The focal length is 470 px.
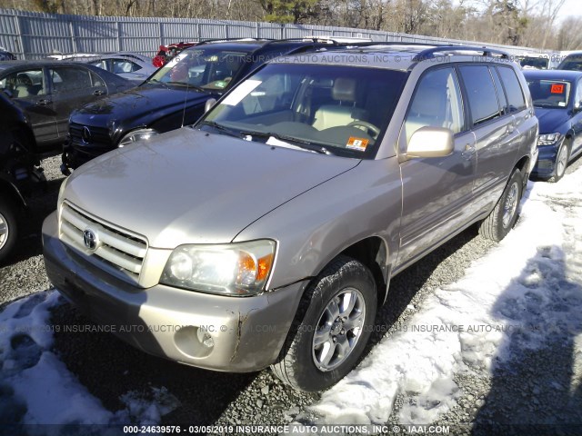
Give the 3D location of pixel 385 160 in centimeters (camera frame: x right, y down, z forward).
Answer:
(58, -35, 285)

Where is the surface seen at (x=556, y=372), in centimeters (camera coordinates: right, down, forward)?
(172, 100, 300)

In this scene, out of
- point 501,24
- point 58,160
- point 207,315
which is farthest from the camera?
point 501,24

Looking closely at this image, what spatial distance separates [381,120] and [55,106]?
645cm

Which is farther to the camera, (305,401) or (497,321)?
(497,321)

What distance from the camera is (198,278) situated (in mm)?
2205

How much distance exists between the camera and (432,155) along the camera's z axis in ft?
9.43

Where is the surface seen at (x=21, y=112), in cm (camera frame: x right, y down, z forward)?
(-261, -103, 452)

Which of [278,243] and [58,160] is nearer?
[278,243]

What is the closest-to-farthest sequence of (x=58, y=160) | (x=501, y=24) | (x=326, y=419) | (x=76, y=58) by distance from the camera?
(x=326, y=419), (x=58, y=160), (x=76, y=58), (x=501, y=24)

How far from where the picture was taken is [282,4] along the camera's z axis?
1257 inches

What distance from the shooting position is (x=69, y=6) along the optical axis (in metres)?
25.0

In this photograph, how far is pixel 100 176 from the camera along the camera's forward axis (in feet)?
9.25

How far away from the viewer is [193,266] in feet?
7.22

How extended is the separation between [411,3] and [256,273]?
46966mm

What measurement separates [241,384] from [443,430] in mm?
1171

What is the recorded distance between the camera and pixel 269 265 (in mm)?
2184

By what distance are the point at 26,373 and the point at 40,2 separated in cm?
2387

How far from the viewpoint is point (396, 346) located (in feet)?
10.4

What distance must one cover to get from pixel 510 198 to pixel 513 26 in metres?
58.4

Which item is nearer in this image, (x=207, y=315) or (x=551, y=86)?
(x=207, y=315)

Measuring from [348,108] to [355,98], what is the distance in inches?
3.5

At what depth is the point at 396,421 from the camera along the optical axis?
2.56 metres
